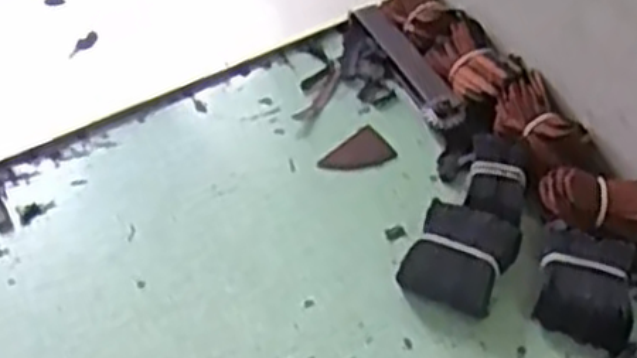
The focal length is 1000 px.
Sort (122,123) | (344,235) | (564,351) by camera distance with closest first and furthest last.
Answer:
(564,351) → (344,235) → (122,123)

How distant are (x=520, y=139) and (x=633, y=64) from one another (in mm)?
104

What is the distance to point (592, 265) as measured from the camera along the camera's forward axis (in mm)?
618

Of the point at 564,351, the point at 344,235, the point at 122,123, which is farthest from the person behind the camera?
the point at 122,123

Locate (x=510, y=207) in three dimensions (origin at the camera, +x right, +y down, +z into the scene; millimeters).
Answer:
(128, 19, 663)

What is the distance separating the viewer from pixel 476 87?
73.1 centimetres

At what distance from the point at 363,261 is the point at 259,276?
6.8 centimetres

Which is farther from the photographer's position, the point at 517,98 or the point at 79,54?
the point at 79,54

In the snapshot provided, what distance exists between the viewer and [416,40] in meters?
0.783

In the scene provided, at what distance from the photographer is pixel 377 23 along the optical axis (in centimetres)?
80.9

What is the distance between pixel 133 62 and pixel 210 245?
229mm

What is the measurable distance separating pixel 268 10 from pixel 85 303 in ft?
1.019

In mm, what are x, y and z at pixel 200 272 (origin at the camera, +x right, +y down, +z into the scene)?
(-77, 61, 665)

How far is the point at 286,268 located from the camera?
661mm

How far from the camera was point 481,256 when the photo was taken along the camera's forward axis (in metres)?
0.634

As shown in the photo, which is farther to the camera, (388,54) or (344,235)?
(388,54)

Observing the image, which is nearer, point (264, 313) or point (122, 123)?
point (264, 313)

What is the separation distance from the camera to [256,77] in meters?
0.783

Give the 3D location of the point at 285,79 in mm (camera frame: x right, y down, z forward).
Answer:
(-26, -78, 785)

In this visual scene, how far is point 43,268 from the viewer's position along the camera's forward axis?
2.210 ft

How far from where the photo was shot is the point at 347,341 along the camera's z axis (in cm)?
62.4

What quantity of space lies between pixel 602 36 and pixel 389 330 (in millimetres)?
236

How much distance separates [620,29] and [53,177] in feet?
1.328
